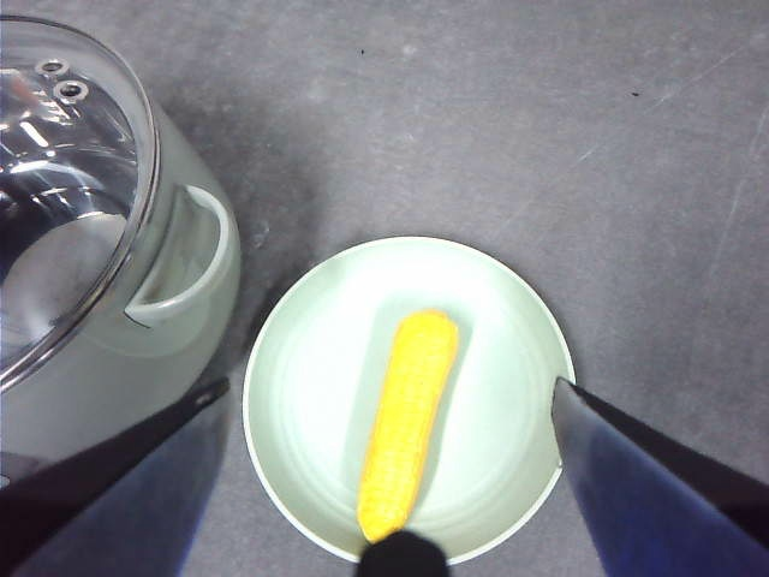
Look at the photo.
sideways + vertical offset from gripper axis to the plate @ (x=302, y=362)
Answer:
60 mm to the left and 104 mm down
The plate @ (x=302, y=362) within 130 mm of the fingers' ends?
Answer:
nope
